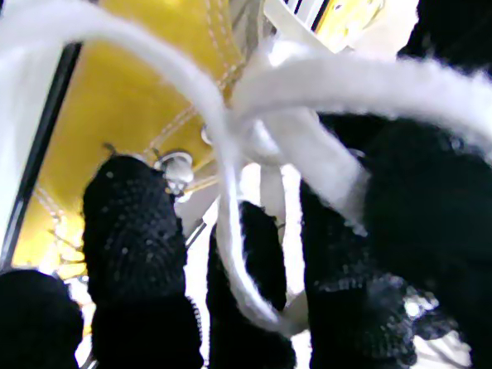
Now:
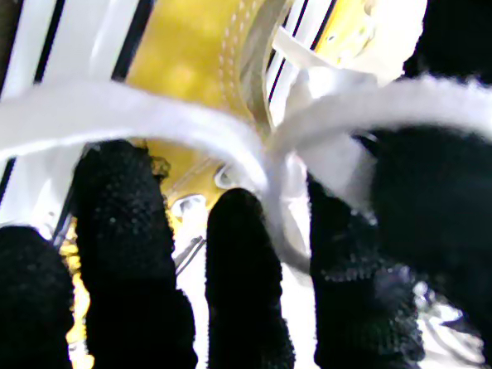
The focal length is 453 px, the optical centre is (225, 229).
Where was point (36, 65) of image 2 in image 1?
out of view
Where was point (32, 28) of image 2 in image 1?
out of view
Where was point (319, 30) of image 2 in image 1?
out of view
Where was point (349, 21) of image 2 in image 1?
out of view
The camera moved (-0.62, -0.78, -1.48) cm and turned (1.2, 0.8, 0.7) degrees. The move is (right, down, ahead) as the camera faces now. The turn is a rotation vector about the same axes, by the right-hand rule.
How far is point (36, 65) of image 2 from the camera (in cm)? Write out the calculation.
In image 1: out of view, so can't triangulate
Depth ≈ 12.1 cm
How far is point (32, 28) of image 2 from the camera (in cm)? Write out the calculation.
In image 1: out of view, so can't triangulate
Depth ≈ 11.8 cm
